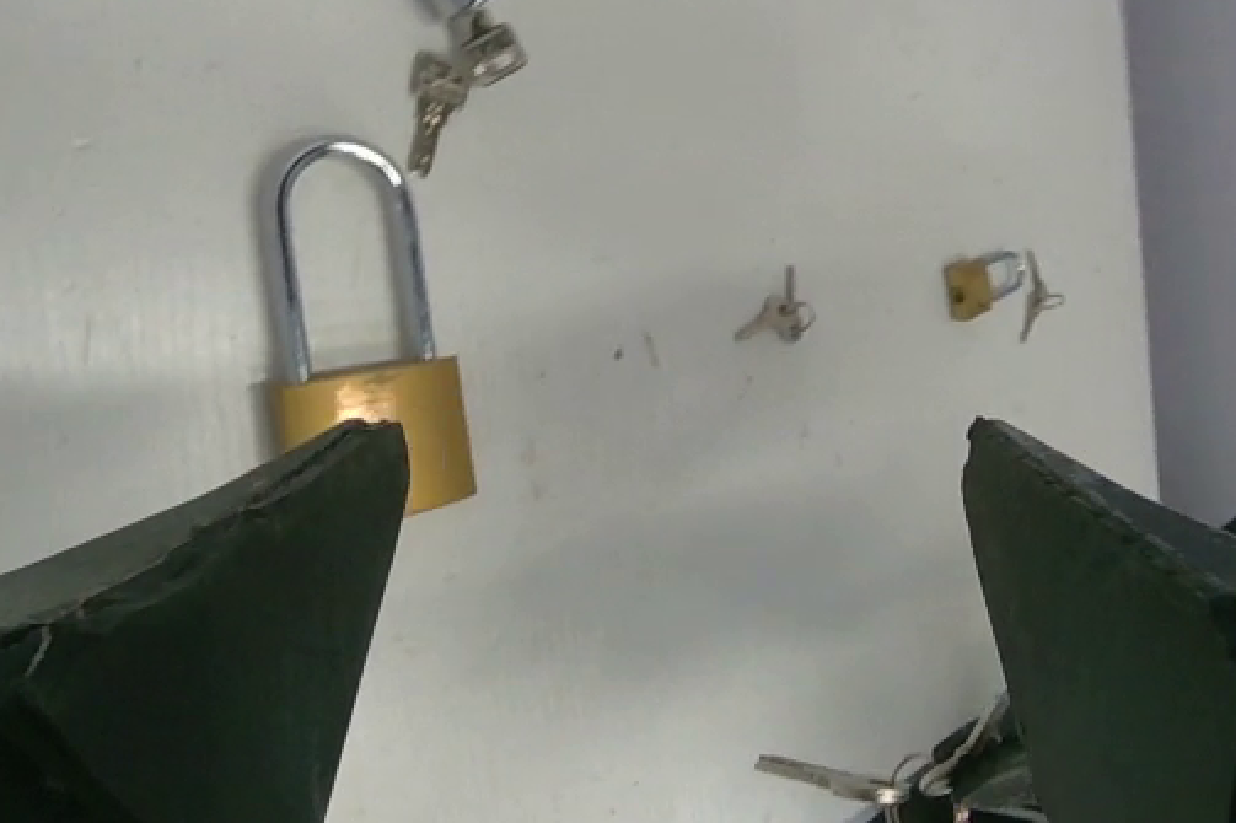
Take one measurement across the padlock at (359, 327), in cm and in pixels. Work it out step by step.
Physical span ≈ 4.7 cm
Edge pixels: (281, 339), (432, 317)
Span in pixels = √((432 - 281)² + (339 - 317)²) = 153 px
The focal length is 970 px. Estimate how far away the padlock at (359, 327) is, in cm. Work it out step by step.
Distance = focal length · physical span / span in pixels = 970 · 4.7 / 153 = 29.8 cm
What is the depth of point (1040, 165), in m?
0.600
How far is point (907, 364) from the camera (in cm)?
49.3
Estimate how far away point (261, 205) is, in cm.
27.5
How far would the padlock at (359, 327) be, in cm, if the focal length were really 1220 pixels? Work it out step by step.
Distance = focal length · physical span / span in pixels = 1220 · 4.7 / 153 = 37.5 cm
